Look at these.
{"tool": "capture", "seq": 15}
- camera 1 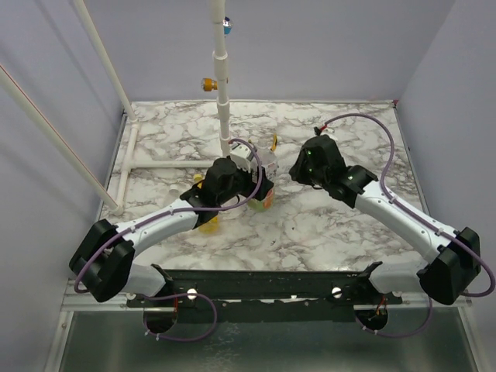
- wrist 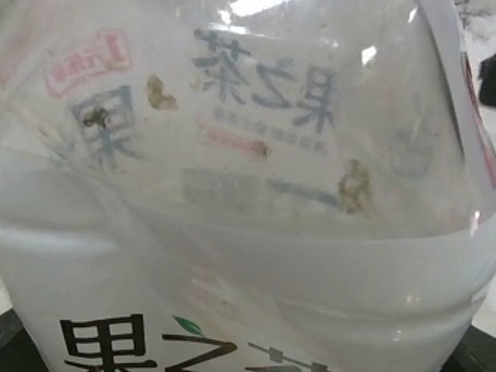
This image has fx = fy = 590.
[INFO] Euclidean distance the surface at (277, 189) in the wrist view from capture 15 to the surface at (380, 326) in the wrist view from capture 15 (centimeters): 2.4
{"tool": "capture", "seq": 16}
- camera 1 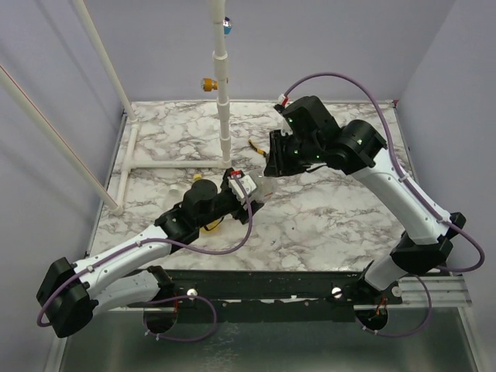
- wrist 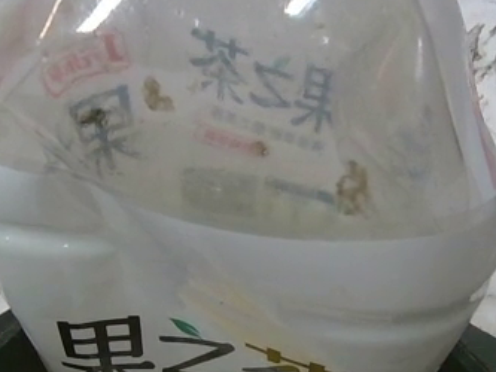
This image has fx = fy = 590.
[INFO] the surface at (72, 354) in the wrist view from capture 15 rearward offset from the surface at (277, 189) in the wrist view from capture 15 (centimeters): 2.7
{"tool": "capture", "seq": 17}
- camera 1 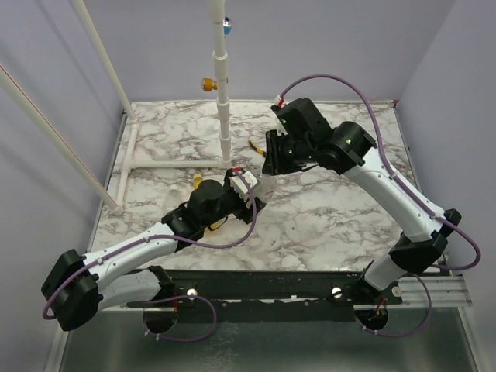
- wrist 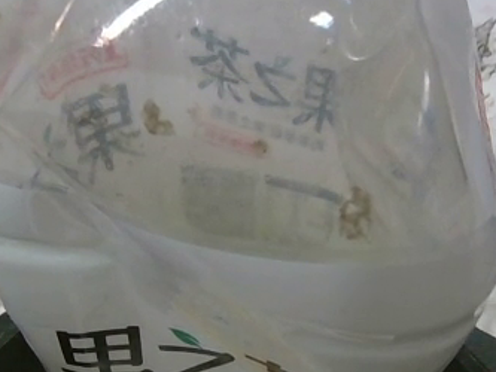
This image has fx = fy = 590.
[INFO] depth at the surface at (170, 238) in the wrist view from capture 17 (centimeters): 7.2
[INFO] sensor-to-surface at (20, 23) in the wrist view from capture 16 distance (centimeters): 8.4
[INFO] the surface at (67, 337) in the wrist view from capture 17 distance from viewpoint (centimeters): 9.2
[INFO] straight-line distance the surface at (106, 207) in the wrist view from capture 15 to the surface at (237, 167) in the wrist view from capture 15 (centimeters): 1.7
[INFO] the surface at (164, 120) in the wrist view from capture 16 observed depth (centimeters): 7.5
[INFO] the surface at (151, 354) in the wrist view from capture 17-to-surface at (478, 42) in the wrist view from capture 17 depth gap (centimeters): 30.0
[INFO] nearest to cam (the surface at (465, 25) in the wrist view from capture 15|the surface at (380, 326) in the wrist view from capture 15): surface at (380, 326) in the wrist view from capture 15
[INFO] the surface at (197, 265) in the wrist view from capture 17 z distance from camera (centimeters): 7.4
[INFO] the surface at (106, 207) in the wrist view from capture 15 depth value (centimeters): 7.3
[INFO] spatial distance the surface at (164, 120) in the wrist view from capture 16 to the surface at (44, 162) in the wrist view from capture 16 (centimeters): 1.6
